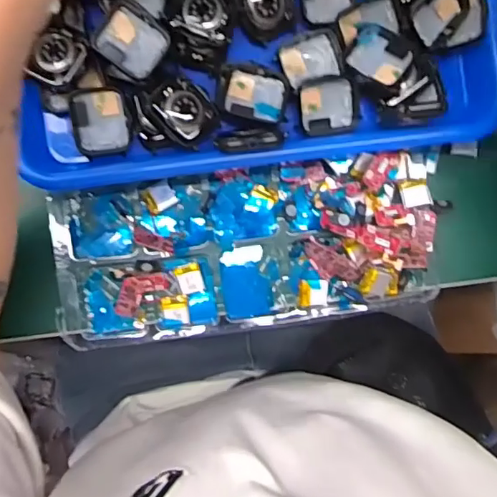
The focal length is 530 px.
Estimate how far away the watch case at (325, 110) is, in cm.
35.5
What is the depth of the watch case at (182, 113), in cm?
33.7
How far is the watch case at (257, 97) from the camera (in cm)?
35.3
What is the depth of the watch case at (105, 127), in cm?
34.9
